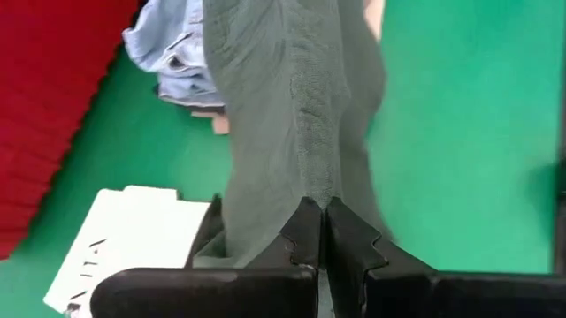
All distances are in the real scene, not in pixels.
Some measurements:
**Judging from the image, how far is the spot at 496,256 from the spot at 441,119? A rough figure will do.**
17 centimeters.

**What's the distance from my viewpoint to the spot at 481,41? A rough figure will do.**
39 centimeters.

**I need to know which is nearer the camera, the spot at 17,181 or the spot at 496,256.**
The spot at 496,256.

**Tell me the distance from the viewpoint to the spot at 334,220. A rough figure will do.**
8 centimeters.

**Let me know the depth of the spot at 441,119. A rough figure will do.**
36 centimeters.

**What's the range from the camera to the spot at 174,197? A rough figure will do.**
37 centimeters.

**Quick sanity check: the spot at 508,215 more than 51 centimeters out from the camera? Yes or no?**
No.

